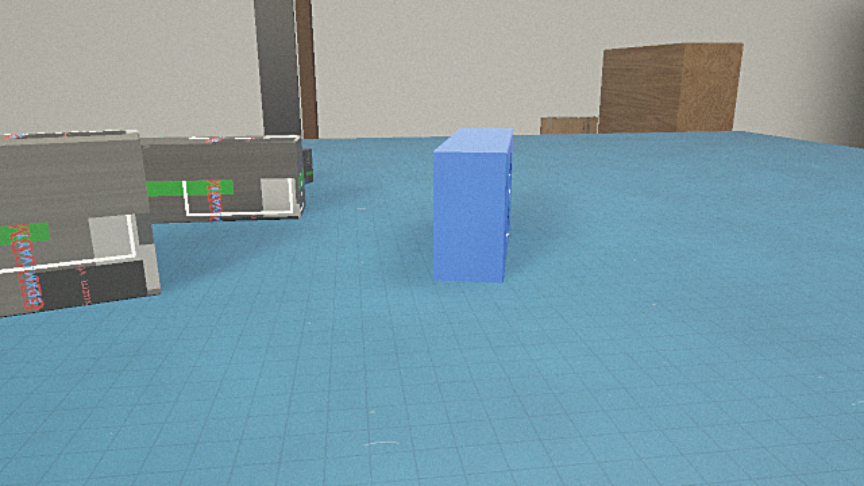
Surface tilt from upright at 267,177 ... 0°
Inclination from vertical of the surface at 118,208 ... 0°
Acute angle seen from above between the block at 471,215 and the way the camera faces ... 9°
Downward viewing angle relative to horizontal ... 16°
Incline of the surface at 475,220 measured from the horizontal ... 90°
